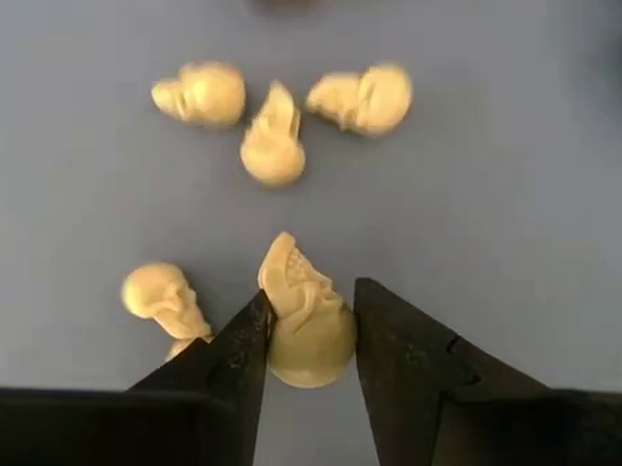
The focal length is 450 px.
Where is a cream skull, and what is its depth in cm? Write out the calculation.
Pixel: (157, 294)
Opposite edges: (146, 266), (176, 338)
Span in pixels = √((176 - 146)² + (338 - 266)²) = 78 px
True span ≈ 2.0 cm
Depth = focal length · true span / span in pixels = 450 · 2.0 / 78 = 11.5 cm
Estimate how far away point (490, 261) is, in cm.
11.4
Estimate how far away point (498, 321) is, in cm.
11.4
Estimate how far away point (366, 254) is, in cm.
11.8
